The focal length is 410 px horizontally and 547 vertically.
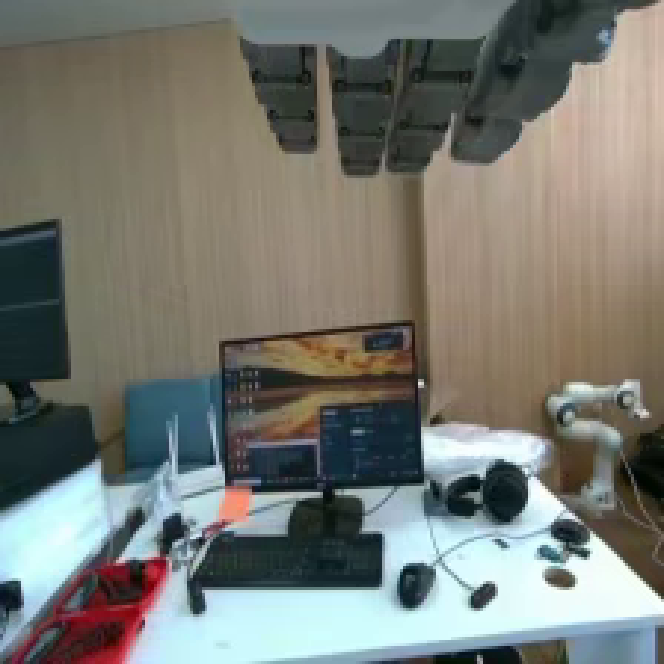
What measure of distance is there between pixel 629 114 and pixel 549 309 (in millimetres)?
1081

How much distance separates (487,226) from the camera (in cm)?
249.0

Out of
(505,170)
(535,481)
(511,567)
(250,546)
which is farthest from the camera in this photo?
(505,170)

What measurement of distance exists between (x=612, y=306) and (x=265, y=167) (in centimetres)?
232.2

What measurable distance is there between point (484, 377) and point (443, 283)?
51.5cm

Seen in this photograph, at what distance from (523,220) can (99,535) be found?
2.47m

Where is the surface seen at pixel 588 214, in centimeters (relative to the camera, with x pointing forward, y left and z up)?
(254.2, -159.1, 55.0)

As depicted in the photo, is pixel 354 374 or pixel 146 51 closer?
pixel 354 374

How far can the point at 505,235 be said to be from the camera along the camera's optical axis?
2496 mm

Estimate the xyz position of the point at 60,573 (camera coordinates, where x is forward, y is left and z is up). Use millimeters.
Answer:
(1067, 730, -486)

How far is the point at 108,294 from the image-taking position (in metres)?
2.66

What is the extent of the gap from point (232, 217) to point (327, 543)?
6.635 feet

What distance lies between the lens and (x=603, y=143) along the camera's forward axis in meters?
2.55

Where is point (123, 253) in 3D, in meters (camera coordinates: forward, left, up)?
(2.651, 1.399, 0.382)

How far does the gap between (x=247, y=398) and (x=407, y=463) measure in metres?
0.45

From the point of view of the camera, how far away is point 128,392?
244.3cm

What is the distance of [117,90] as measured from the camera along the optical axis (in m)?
2.63

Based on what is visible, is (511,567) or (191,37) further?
(191,37)

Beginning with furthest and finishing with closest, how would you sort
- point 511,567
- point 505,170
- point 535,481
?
point 505,170
point 535,481
point 511,567

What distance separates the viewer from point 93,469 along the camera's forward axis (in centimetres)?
123.7

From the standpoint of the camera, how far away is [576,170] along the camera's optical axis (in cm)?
253.3

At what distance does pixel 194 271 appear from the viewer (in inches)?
104.50

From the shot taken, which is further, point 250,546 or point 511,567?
point 250,546
